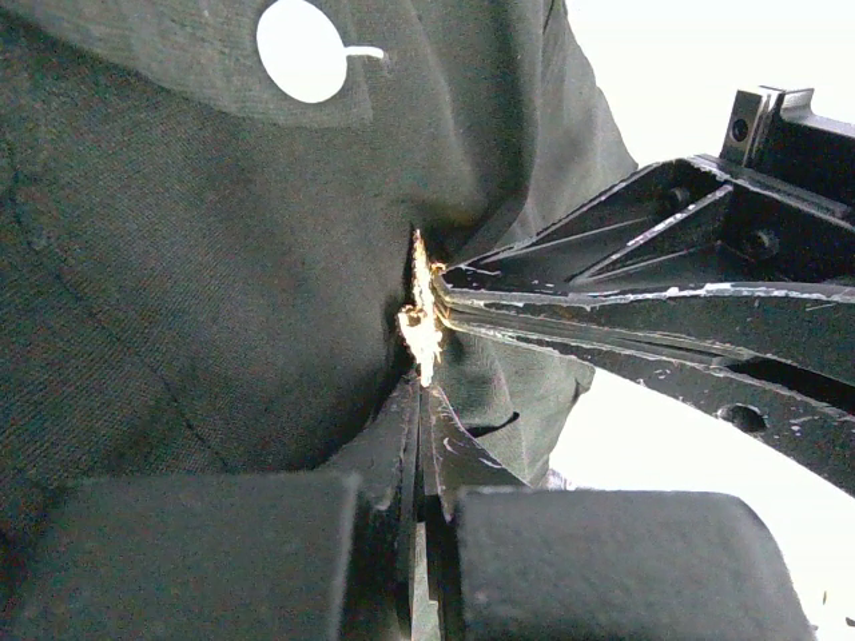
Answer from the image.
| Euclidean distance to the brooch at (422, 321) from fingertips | 2 cm |
